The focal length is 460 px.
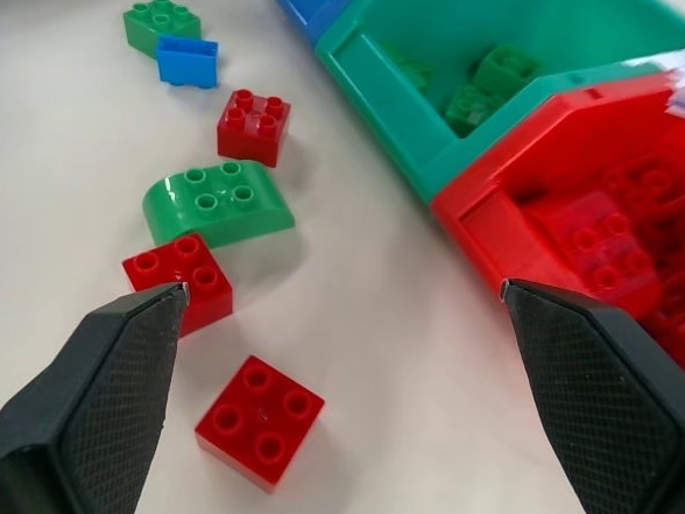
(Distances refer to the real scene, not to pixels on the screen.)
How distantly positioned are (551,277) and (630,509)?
0.121 meters

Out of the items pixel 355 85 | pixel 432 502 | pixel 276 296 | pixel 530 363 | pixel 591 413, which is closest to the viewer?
pixel 591 413

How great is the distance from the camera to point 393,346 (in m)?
0.200

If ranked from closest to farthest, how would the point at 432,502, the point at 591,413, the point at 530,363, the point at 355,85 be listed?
the point at 591,413 < the point at 530,363 < the point at 432,502 < the point at 355,85

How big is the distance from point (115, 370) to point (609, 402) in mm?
73

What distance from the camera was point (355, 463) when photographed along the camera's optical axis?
0.555ft

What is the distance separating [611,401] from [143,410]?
73 millimetres

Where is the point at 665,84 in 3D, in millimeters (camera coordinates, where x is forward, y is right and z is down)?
(208, 143, -76)

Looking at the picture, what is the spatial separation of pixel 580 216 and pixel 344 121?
0.470 ft

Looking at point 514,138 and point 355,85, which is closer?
point 514,138

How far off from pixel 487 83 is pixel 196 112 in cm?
17.6

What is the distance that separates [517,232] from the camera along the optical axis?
0.183 metres

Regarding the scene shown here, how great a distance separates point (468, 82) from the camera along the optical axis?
0.993ft

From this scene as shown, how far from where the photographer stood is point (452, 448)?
0.180m

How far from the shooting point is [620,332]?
0.234 feet

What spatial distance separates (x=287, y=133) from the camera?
10.46 inches

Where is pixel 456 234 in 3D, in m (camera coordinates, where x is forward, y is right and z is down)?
(0.200, 0.049, -0.010)

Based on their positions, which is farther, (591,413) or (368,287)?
(368,287)

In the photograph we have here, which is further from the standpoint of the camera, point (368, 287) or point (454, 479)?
point (368, 287)

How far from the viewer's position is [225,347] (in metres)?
0.185

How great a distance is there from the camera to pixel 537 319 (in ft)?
0.300

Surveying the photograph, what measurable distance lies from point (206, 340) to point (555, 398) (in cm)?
13.8

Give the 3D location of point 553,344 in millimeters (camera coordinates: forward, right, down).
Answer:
(84, 38, 16)
